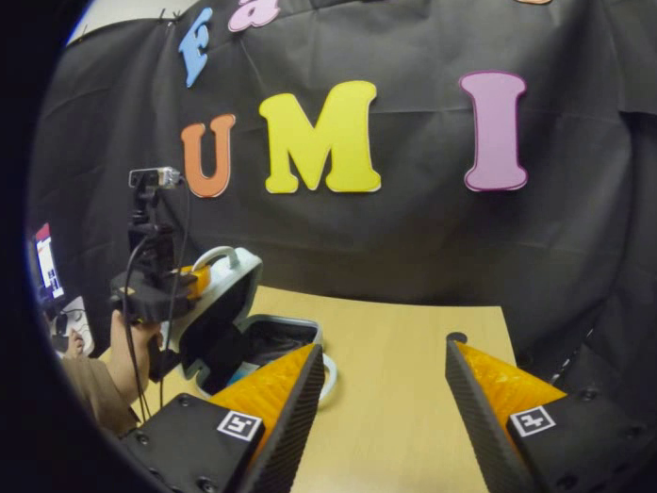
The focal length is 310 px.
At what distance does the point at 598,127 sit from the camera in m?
0.508

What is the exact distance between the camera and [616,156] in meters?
0.512

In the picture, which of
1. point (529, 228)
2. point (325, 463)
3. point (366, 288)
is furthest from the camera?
point (366, 288)

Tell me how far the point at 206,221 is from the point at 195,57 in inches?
29.11

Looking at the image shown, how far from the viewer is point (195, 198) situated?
1.119 meters

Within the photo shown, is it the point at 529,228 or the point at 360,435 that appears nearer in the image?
the point at 360,435

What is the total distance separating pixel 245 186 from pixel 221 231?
0.240 m

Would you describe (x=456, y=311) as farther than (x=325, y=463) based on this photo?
Yes

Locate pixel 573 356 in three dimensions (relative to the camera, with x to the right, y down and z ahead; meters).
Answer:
(0.835, 0.457, 0.768)

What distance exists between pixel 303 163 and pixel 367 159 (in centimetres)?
18.8

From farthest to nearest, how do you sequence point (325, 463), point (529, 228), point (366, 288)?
point (366, 288), point (529, 228), point (325, 463)

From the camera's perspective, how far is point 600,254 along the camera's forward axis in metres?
0.618

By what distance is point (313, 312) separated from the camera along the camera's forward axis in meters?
0.938

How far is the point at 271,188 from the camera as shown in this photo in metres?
0.920

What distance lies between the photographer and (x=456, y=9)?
52.8 cm

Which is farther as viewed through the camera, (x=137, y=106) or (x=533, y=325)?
(x=137, y=106)

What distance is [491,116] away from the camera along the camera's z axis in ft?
1.984

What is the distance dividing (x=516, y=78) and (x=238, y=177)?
0.888 m

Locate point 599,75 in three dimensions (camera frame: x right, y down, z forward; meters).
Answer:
(0.683, -0.518, 0.450)

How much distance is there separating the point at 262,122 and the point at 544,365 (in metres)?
1.317

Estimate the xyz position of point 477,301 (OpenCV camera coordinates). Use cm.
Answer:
(42.3, 18.1, 80.5)

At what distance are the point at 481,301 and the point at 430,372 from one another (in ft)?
0.999

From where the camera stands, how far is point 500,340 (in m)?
0.683
